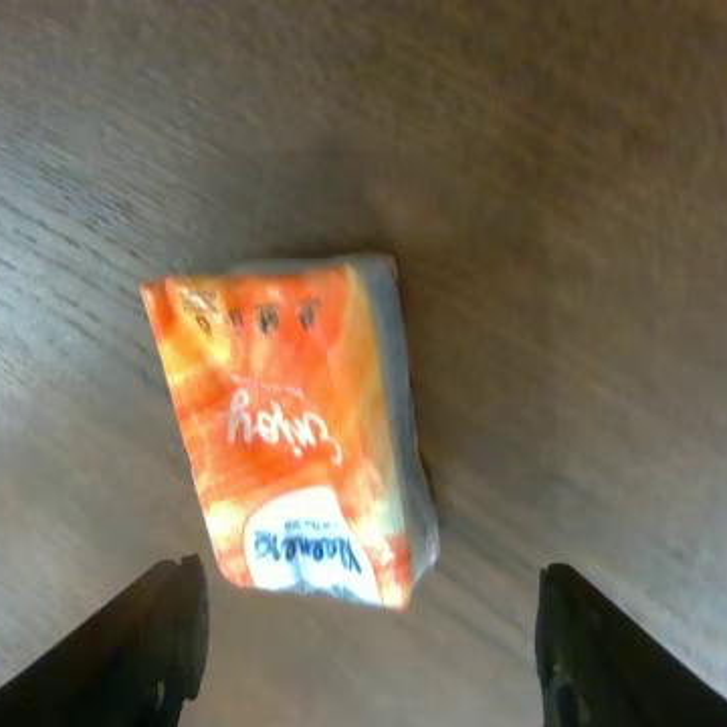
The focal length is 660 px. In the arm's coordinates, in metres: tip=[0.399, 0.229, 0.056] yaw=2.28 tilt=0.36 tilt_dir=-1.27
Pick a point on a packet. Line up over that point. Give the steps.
Packet: at (281, 332)
Where the gripper would land: (444, 438)
Error right in the picture ≈ -0.028 m
Error up in the picture ≈ 0.029 m
Picture right, in the arm's axes = (cos(yaw), sin(yaw)) = (cos(2.28), sin(2.28)) = (-0.651, 0.759)
Picture up, in the arm's axes = (-sin(yaw), cos(yaw)) = (-0.759, -0.651)
Move = error right × picture right + error up × picture up = -0.028 × (-0.651, 0.759) + 0.029 × (-0.759, -0.651) = (-0.004, -0.040) m
New position = tip + move = (0.399, 0.229) + (-0.004, -0.040) = (0.395, 0.189) m
Distance to move = √((-0.004)² + (-0.040)²) = 0.040 m
Lined up to begin with (within 0.02 m)? 0.040 ≥ 0.02, so no
